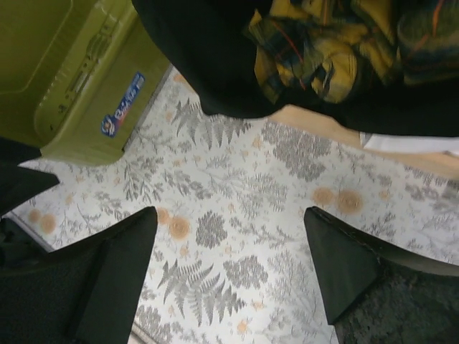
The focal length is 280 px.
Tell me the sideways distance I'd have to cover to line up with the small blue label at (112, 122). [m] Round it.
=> Left by 0.20 m.
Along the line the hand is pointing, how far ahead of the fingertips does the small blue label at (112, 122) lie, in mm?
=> Approximately 289 mm.
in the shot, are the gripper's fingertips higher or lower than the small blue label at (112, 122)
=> Lower.
